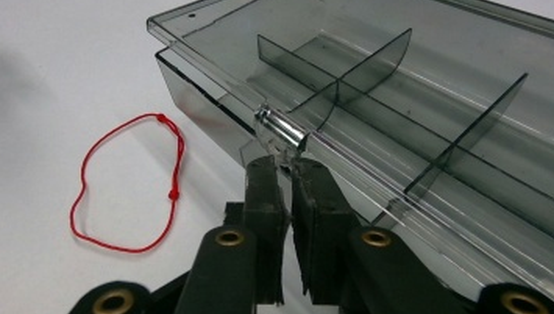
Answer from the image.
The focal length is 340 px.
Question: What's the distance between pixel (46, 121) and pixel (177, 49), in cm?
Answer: 10.9 centimeters.

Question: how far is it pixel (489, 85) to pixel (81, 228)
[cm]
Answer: 21.2 centimeters.

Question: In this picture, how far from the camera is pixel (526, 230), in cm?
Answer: 13.6 centimeters.

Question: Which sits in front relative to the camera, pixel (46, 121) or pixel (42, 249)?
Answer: Pixel (42, 249).

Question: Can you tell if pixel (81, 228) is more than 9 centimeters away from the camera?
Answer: Yep.

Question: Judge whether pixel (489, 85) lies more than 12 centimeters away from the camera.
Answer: Yep.

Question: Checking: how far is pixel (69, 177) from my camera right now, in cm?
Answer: 17.2 centimeters.

